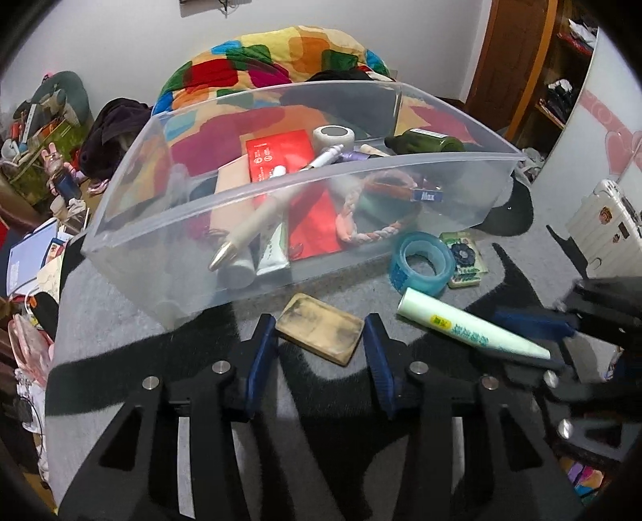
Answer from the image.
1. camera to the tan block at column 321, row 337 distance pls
Looks like 113 mm.
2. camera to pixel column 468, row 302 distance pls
Looks like 133 mm.
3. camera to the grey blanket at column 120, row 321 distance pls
Looks like 118 mm.
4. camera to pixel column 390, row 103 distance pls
Looks like 223 mm.
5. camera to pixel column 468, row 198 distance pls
Looks like 137 mm.
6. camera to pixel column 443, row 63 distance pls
Looks like 1431 mm.
